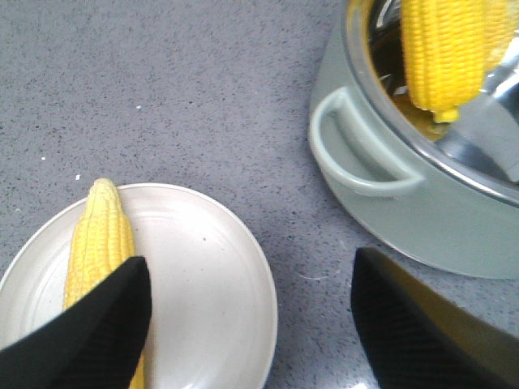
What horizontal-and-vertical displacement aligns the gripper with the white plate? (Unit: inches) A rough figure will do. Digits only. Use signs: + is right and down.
-1, 5
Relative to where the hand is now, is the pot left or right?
right
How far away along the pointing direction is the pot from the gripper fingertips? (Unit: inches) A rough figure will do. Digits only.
4
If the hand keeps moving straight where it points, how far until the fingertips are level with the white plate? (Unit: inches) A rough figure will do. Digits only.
5
